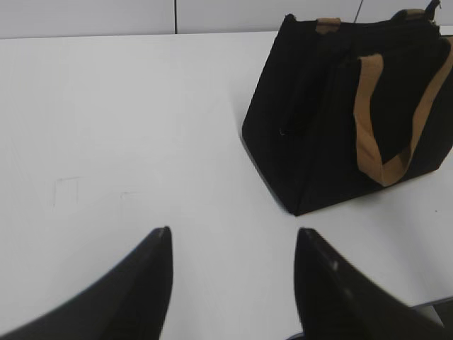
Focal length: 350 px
what's the forward distance to the black bag seen at (311, 134) from the fingertips along the approach axis
A rough figure will do. Answer: 9 inches
left/right distance from the fingertips to the black bag seen at (311, 134)
A rough figure will do. Answer: 3 inches to the right
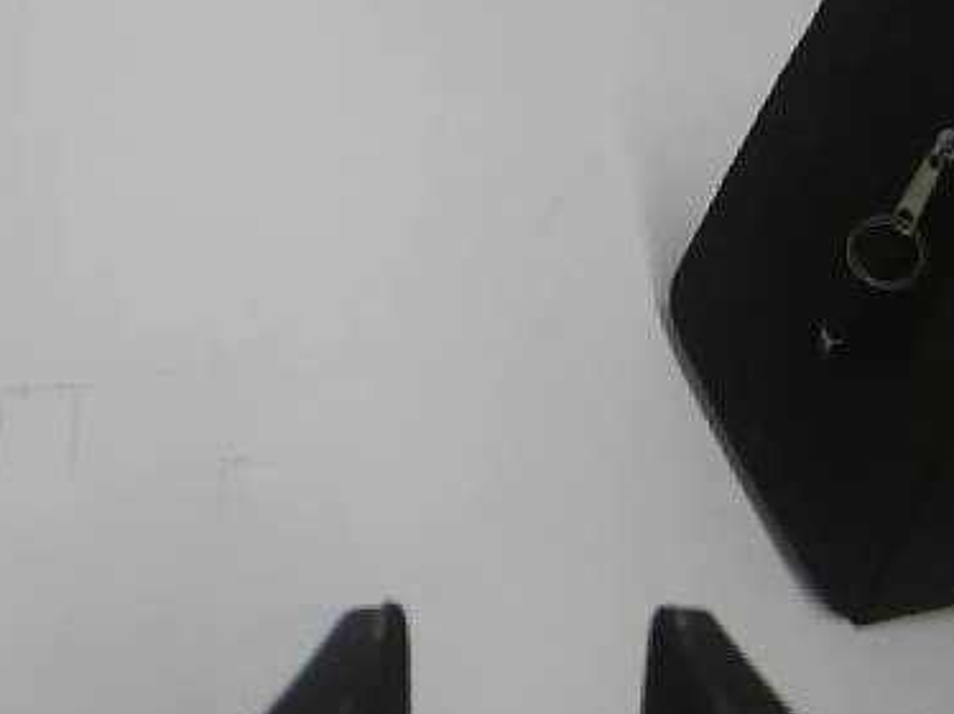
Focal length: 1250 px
what's the forward distance to the zipper seen at (909, 218) from the fingertips along the approach axis
A rough figure will do. Answer: 9 inches
left/right distance from the fingertips to the zipper seen at (909, 218)
A rough figure will do. Answer: 4 inches to the right
